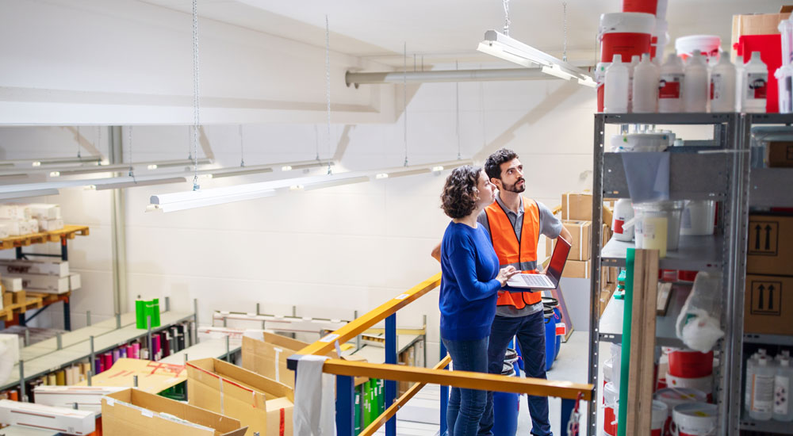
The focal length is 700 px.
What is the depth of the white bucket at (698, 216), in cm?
312.1
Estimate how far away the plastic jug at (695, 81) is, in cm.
259.6
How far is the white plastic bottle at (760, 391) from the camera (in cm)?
262.7
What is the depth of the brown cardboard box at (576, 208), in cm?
688.3
